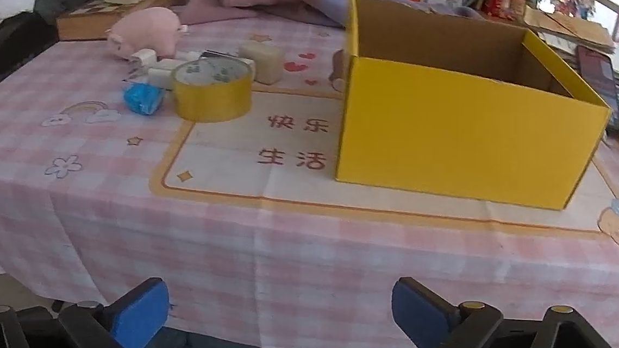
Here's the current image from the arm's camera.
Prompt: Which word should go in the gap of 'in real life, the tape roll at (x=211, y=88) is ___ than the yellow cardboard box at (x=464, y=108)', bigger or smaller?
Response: smaller

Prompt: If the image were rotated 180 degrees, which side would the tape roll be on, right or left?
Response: right

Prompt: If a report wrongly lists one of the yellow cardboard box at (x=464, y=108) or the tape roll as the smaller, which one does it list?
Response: the yellow cardboard box

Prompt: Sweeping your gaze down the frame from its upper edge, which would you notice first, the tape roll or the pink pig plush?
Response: the pink pig plush

